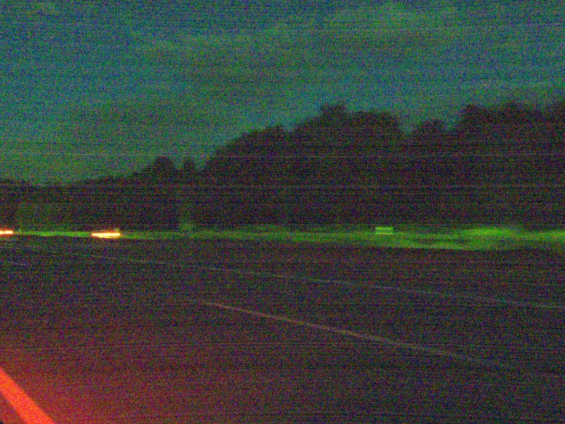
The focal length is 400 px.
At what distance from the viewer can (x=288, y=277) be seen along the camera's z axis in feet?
36.9

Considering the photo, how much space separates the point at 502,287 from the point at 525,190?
24.6 metres

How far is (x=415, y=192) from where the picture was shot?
62813mm

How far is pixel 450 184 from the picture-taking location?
54.4 meters

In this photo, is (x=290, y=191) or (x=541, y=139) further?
(x=290, y=191)

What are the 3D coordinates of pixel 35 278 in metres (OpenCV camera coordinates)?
(-7.39, 1.95, 12.63)

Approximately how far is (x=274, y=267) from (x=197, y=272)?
8.11ft

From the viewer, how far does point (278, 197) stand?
6949cm

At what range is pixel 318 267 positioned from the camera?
39.9 feet

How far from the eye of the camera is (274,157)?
7535 centimetres

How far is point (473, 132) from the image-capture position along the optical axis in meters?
56.1

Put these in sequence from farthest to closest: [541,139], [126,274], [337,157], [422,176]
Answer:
1. [337,157]
2. [422,176]
3. [541,139]
4. [126,274]

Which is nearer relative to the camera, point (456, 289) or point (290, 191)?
point (456, 289)

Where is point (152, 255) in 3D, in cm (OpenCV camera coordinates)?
(-618, 203, 1966)

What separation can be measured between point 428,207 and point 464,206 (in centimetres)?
1559

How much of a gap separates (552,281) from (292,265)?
287 inches

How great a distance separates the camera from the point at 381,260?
10.8 metres

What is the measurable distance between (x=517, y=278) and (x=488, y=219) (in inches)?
1155

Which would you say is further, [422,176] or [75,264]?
[422,176]

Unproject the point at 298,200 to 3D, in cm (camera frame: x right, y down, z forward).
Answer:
(294, -207, 7279)

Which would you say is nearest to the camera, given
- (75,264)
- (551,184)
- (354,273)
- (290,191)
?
(354,273)

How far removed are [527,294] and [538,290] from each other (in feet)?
1.02

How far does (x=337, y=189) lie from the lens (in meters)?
66.8
